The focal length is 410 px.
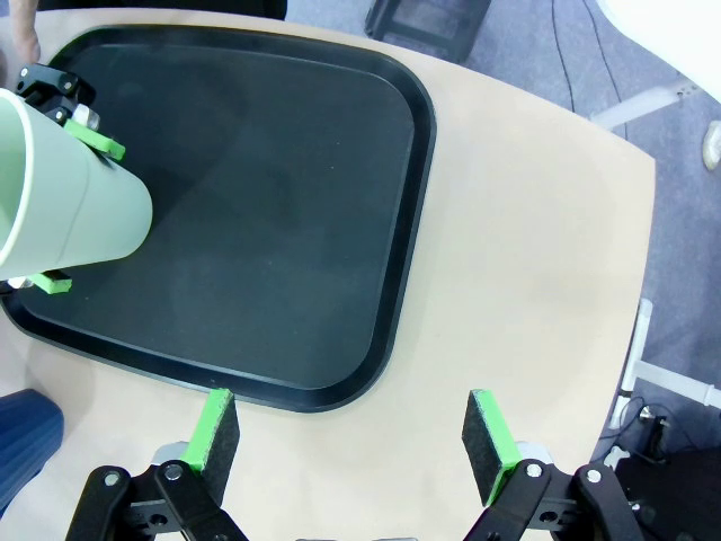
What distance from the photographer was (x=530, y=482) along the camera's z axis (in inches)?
3.52

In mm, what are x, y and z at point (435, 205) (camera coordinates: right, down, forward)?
(55, -55, 298)

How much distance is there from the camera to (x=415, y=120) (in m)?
0.288

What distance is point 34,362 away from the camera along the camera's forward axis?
27.2 centimetres

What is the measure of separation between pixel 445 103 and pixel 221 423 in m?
0.279

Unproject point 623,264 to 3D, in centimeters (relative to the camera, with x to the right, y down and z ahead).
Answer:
(23.9, -1.4, 31.8)

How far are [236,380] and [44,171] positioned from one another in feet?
0.664

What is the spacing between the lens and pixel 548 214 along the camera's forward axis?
0.308 metres

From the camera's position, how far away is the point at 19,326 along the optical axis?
0.832 ft

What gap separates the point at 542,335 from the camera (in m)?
0.313

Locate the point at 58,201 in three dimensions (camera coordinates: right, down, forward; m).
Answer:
(-0.130, -0.034, 0.139)

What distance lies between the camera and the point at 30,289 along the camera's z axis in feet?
0.870

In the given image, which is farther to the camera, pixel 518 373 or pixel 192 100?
pixel 518 373

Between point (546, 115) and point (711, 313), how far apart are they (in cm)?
173.2

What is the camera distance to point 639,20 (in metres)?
0.309

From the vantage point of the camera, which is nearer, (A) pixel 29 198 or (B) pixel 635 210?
(A) pixel 29 198

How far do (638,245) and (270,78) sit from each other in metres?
0.351

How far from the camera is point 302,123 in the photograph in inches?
11.08

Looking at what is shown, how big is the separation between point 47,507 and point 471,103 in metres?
0.555

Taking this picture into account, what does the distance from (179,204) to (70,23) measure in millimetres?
237

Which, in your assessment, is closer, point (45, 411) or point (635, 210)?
point (45, 411)
